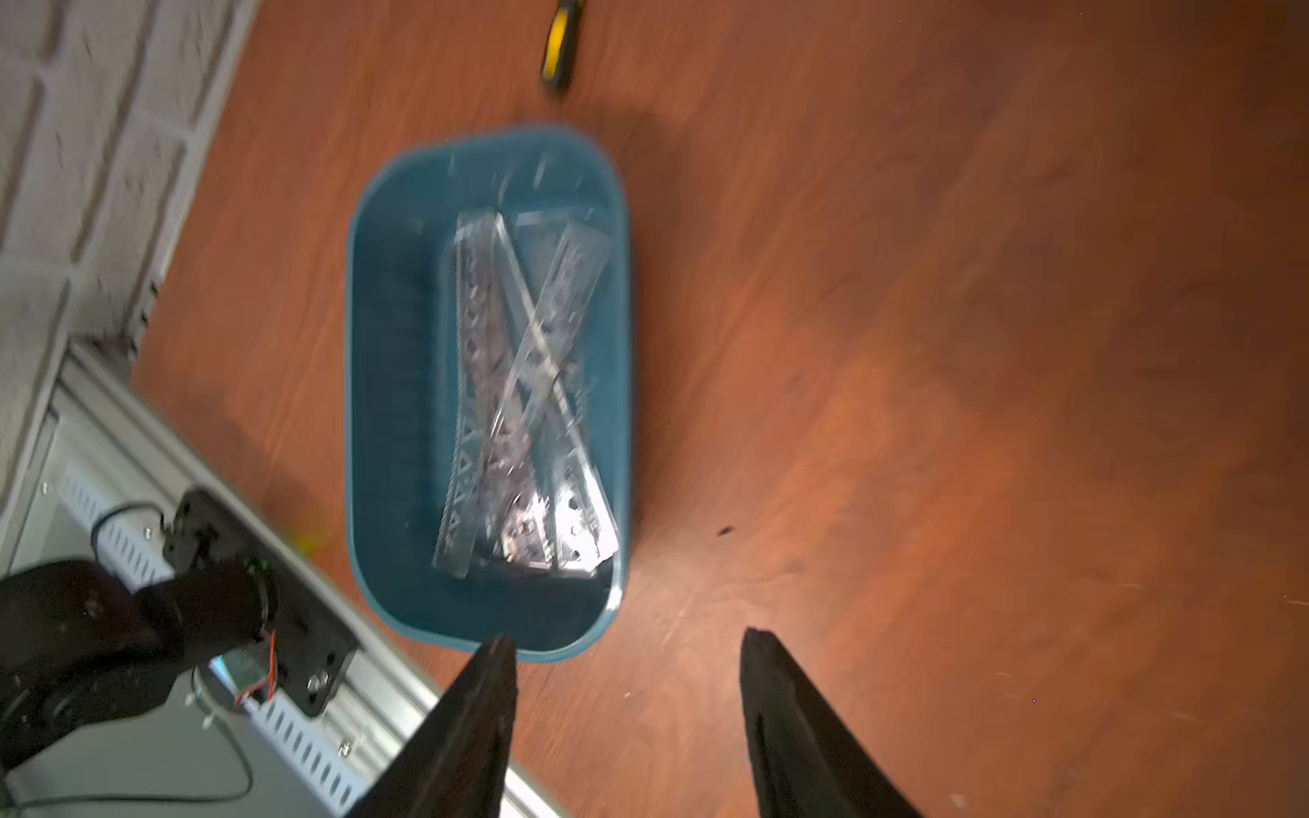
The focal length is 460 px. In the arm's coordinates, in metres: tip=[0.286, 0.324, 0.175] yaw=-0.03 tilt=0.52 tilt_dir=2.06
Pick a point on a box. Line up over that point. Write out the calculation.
Box: at (397, 353)
Where the gripper would land: (723, 497)
Error right in the picture ≈ -0.197 m
Error up in the picture ≈ 0.076 m
Picture right, in the arm's axes = (cos(yaw), sin(yaw)) = (cos(-0.03), sin(-0.03)) = (1.000, -0.030)
Picture up, in the arm's axes = (-sin(yaw), cos(yaw)) = (0.030, 1.000)
Move = error right * picture right + error up * picture up = -0.197 * (1.000, -0.030) + 0.076 * (0.030, 1.000) = (-0.195, 0.082) m
New position = tip + move = (0.286, 0.324) + (-0.195, 0.082) = (0.091, 0.406) m
Distance to move = sqrt((-0.195)^2 + 0.082^2) = 0.212 m
Already lined up (within 0.02 m)? 0.212 >= 0.02, so no
